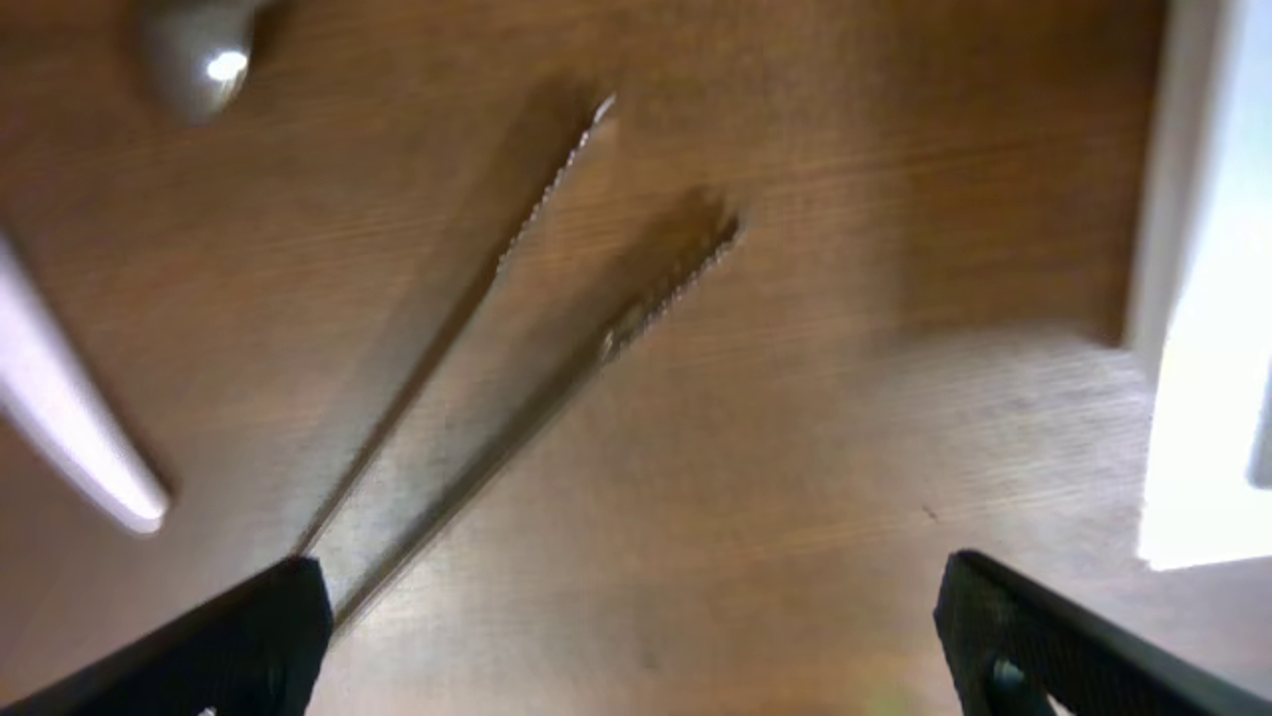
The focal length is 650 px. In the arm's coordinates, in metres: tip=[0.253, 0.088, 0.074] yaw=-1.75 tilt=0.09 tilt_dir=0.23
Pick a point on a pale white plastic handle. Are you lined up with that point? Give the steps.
Pale white plastic handle: at (54, 406)
Where the gripper would land: (647, 365)
Gap right in the picture ≈ -0.168 m
Gap up in the picture ≈ -0.015 m
Picture right, in the arm's axes = (cos(yaw), sin(yaw)) = (cos(-1.75), sin(-1.75)) = (-0.178, -0.984)
Picture up, in the arm's axes = (-sin(yaw), cos(yaw)) = (0.984, -0.178)
Move = gap right * picture right + gap up * picture up = -0.168 * (-0.178, -0.984) + (-0.015) * (0.984, -0.178) = (0.015, 0.168) m
New position = tip + move = (0.253, 0.088) + (0.015, 0.168) = (0.268, 0.256) m
Distance to move = sqrt(0.015^2 + 0.168^2) = 0.169 m
Lined up (within 0.02 m)? 0.169 >= 0.02, so no
